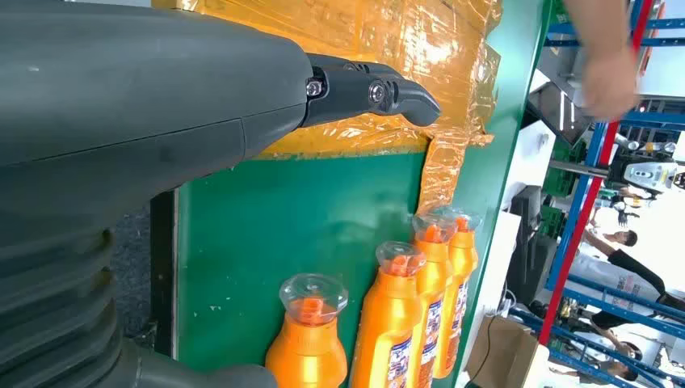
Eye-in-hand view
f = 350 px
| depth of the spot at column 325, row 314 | 296 mm |
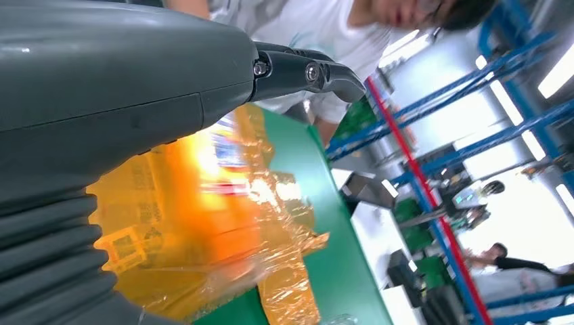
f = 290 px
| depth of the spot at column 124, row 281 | 239 mm |
